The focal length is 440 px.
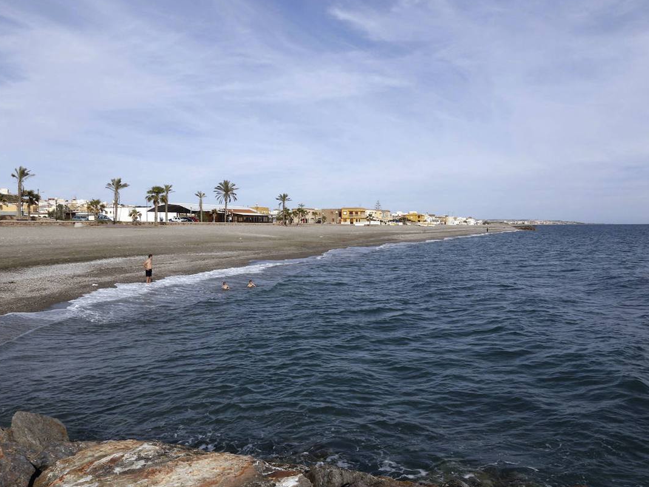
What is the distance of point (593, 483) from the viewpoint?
7.47m

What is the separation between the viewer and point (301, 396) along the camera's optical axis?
36.7 feet

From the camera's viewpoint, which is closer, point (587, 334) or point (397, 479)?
point (397, 479)

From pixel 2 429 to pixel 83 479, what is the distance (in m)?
2.75

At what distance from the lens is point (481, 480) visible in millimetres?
7493

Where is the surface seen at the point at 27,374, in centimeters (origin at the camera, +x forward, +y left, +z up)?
(1194, 796, -352)

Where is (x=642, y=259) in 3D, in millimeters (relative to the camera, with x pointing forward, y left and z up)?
(50211, -36723, -1897)

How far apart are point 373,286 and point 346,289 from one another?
2500 millimetres

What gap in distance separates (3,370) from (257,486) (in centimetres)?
1016

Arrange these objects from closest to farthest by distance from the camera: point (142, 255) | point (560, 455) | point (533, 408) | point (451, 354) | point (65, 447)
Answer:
point (65, 447) → point (560, 455) → point (533, 408) → point (451, 354) → point (142, 255)

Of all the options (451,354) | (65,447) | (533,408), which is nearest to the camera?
(65,447)

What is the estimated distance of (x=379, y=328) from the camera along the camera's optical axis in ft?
60.2

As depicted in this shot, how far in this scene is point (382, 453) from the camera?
846cm

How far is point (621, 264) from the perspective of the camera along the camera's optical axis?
1765 inches

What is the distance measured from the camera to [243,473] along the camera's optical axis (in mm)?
5951

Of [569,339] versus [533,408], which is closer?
[533,408]

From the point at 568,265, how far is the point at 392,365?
38.7 m

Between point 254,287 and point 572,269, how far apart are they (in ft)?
101

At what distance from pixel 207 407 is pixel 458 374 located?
7123mm

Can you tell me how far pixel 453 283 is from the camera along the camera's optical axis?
31.6 meters

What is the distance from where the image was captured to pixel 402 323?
19104 mm

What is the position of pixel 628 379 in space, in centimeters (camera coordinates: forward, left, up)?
(1216, -851, -381)
